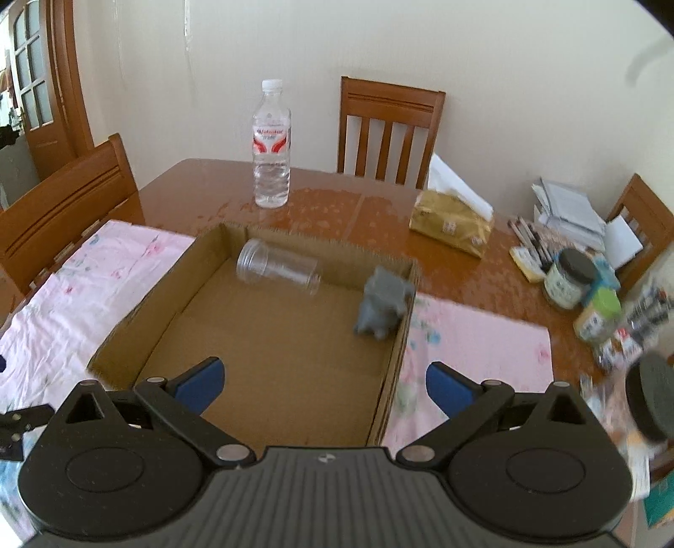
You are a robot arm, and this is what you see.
<question>Guess how far the surface at <475, 78> is from the lens.
[A] 86 cm
[B] 170 cm
[C] 335 cm
[D] 664 cm</question>
<answer>[A]</answer>
<question>Which is further off, the surface at <279, 134> or the grey toy animal at <381, 302>?
[A] the grey toy animal at <381, 302>
[B] the surface at <279, 134></question>
<answer>[B]</answer>
<question>What's the z-distance of the cardboard box at <139, 312> from the camera?
[A] 45 cm
[B] 27 cm
[C] 73 cm
[D] 17 cm</question>
<answer>[B]</answer>
<question>What is the distance between the camera and the surface at <292, 274>?
[A] 11 cm
[B] 62 cm
[C] 19 cm
[D] 34 cm</question>
<answer>[D]</answer>
<question>For this photo, is the surface at <576, 375> or the surface at <82, 406> closer to the camera?
[A] the surface at <82, 406>
[B] the surface at <576, 375></question>
<answer>[A]</answer>
<question>What's the depth to the surface at <167, 189>?
[A] 32 cm
[B] 59 cm</question>
<answer>[B]</answer>
<question>what is distance of the surface at <481, 72> to the camera
[A] 125 cm
[B] 83 cm</question>
<answer>[B]</answer>
